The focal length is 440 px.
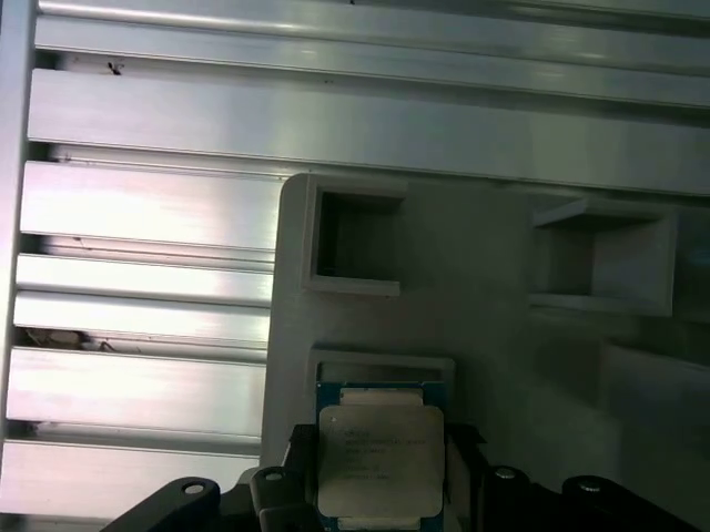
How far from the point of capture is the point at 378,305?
0.598 feet

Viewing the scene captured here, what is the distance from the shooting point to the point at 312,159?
0.189 metres

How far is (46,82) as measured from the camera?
0.609 ft

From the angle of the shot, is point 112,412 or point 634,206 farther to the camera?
point 112,412

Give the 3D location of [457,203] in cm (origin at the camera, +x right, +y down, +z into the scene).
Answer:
(4.4, -2.9, 18.4)

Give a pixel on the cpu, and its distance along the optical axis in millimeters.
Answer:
[379,459], 147 millimeters

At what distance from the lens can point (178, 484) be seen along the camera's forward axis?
102mm

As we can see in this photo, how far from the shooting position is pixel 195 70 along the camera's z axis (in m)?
0.189

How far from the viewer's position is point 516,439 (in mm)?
185

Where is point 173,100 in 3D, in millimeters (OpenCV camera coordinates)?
(-77, -74, 187)

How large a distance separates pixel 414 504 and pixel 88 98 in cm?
20.7

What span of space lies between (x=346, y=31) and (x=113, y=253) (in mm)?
139

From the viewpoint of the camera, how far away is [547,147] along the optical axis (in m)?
0.192

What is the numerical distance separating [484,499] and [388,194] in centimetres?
9.6

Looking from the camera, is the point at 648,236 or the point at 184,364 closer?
the point at 648,236

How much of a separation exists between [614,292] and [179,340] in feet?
0.586

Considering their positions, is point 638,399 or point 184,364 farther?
point 184,364

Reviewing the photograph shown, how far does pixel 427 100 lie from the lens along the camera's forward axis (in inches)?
7.53
